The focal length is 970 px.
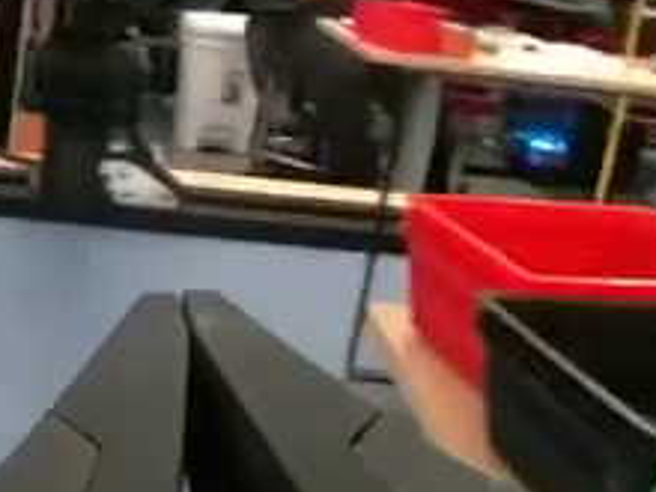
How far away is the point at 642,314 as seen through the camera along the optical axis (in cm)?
42.9

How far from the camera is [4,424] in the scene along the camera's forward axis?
436mm

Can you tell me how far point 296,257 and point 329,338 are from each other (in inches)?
5.05

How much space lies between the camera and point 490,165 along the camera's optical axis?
3.612m

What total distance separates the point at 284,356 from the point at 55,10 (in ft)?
2.005

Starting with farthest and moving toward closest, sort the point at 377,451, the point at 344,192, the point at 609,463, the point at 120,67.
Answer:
the point at 344,192 → the point at 120,67 → the point at 609,463 → the point at 377,451

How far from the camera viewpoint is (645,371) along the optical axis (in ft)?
1.432

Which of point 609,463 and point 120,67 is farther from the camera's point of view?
point 120,67

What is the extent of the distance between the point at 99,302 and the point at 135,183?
162mm

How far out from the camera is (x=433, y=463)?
71 mm

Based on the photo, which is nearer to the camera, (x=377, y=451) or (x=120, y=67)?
(x=377, y=451)

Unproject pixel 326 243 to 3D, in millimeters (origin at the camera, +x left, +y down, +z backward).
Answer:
(5, -3, -755)

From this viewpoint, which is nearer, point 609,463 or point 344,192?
point 609,463

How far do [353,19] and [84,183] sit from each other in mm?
2173

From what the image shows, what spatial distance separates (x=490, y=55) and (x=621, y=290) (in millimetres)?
2296

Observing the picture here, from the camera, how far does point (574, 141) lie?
353.0cm

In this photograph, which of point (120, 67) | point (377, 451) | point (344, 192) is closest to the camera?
point (377, 451)

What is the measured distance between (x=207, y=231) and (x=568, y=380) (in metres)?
0.414

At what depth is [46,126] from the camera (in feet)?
2.261

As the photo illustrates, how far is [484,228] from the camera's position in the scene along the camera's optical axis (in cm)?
51.7

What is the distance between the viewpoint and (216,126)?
148.94 inches

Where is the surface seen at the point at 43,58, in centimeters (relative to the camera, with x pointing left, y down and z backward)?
(20.2, -13.4, -66.3)

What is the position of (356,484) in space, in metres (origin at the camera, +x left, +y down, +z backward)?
(-0.001, 0.016, -0.067)
